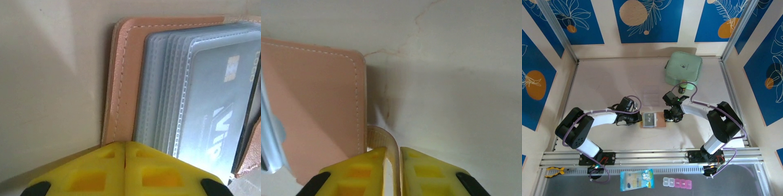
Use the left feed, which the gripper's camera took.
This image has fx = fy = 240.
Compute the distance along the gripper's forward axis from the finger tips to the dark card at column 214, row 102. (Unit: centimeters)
1.3
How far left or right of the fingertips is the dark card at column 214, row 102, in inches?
right: 1.4
